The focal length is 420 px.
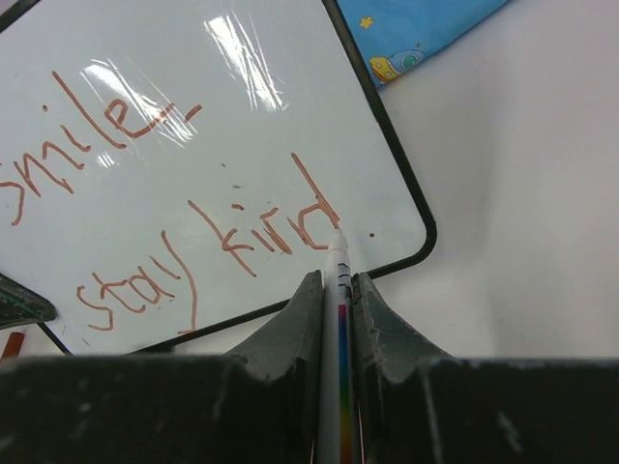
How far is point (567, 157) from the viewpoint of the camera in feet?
0.80

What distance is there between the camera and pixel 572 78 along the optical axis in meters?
0.27

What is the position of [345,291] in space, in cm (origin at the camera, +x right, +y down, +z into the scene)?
(1.1, 1.8, 12.8)

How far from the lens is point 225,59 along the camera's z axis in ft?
0.66

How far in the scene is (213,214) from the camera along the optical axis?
9.68 inches

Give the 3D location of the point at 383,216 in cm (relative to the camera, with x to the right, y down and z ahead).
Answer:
(4.0, -0.8, 22.1)

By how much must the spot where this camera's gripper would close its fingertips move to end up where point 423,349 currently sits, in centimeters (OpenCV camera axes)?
(1.1, 0.6, -6.9)

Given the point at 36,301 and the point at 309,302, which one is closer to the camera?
the point at 309,302

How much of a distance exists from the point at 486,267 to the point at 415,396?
0.22 m

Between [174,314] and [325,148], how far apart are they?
161 mm

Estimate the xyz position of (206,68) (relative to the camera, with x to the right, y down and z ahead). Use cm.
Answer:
(-4.9, -7.9, 20.7)

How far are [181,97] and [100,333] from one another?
19.5 centimetres

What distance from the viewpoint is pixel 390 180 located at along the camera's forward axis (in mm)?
210

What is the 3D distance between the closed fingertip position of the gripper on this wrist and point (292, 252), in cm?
9.8

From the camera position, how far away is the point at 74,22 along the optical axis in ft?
0.70

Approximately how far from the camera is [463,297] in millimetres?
239

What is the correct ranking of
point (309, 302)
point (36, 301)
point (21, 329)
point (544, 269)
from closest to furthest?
point (309, 302) → point (544, 269) → point (36, 301) → point (21, 329)

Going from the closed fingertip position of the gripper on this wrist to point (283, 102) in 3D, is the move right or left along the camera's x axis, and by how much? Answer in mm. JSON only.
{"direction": "left", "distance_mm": 23}

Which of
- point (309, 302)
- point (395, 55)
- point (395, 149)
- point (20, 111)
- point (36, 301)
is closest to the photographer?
point (309, 302)

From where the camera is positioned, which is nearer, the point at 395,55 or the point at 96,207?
the point at 96,207

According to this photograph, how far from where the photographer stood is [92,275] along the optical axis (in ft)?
0.96

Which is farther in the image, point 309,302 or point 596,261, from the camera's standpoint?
point 596,261

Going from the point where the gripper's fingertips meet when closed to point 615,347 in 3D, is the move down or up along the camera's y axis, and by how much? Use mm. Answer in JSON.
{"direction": "down", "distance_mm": 40}

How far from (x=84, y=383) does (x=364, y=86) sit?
18.2 centimetres

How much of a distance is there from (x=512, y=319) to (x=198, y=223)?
0.19 m

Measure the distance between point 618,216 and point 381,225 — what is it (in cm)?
13.2

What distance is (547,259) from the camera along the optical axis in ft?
0.74
